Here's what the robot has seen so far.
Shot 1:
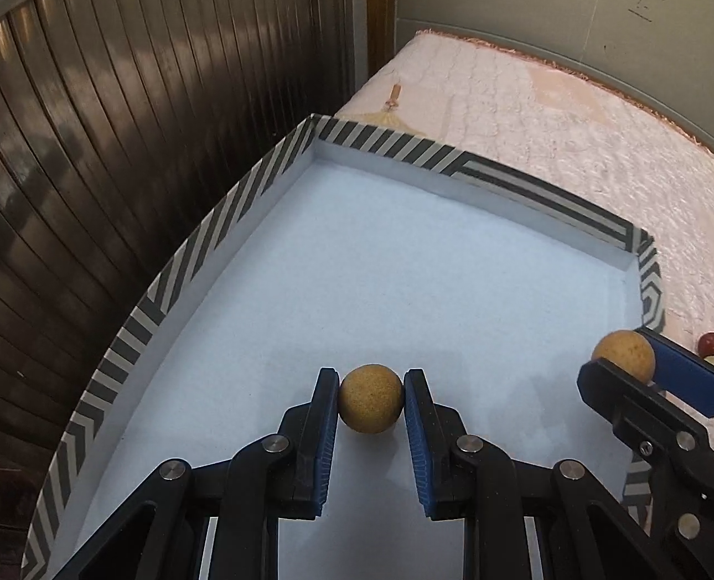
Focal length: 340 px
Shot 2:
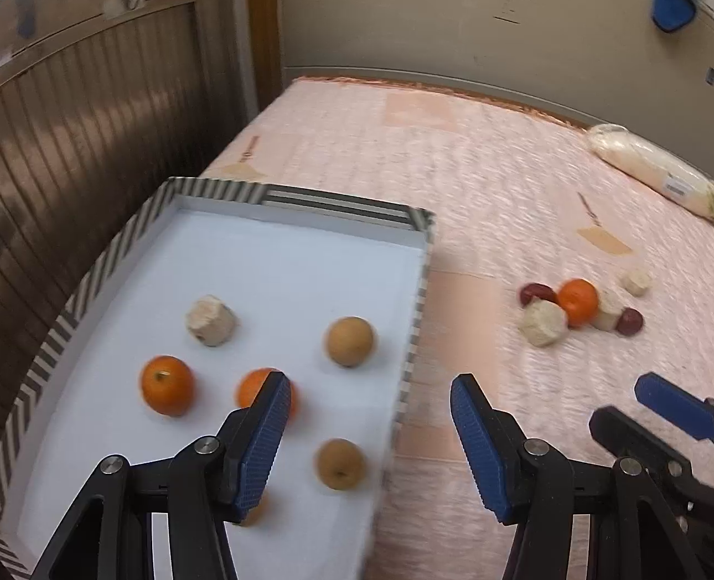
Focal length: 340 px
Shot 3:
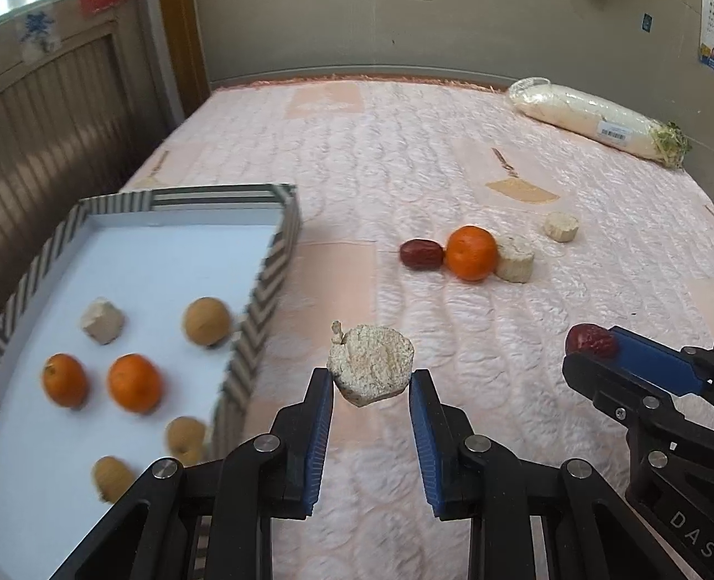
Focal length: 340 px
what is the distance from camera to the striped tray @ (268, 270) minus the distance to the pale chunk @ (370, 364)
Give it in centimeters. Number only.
6.1
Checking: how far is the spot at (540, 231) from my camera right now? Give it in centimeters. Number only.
24.6
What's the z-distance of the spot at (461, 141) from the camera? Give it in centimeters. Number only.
34.4
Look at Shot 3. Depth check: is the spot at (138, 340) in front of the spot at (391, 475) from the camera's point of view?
No
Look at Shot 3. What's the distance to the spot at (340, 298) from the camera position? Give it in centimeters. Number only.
20.3
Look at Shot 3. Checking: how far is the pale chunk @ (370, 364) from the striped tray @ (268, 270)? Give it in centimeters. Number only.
8.8
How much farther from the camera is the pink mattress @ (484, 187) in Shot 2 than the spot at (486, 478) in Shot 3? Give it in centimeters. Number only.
24.9
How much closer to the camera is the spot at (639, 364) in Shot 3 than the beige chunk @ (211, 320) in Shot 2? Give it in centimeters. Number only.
6.8
